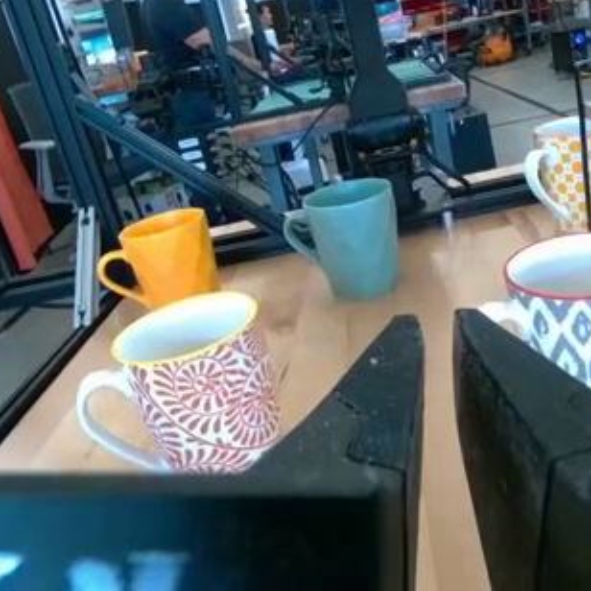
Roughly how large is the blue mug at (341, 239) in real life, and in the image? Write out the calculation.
Physical span ≈ 11.3 cm
Opposite edges: (337, 184), (346, 297)
Span in the image = sqrt((346 - 337)^2 + (297 - 184)^2) = 113 px
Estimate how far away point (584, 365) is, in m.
0.296
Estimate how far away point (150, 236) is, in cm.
60.6
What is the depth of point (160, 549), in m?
0.035
